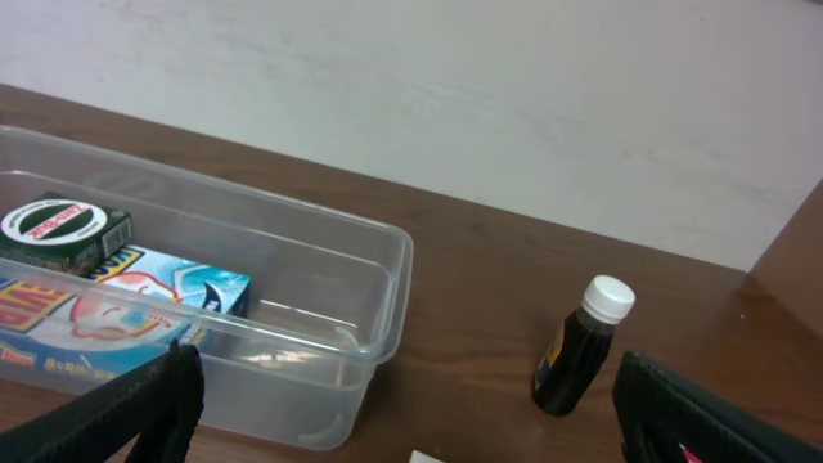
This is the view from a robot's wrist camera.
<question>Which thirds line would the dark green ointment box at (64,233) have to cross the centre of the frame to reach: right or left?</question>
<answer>right</answer>
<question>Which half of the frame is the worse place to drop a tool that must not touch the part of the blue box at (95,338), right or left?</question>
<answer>left</answer>
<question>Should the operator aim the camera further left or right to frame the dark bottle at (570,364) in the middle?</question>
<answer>right</answer>
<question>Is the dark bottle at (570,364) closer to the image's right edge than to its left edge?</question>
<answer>yes</answer>
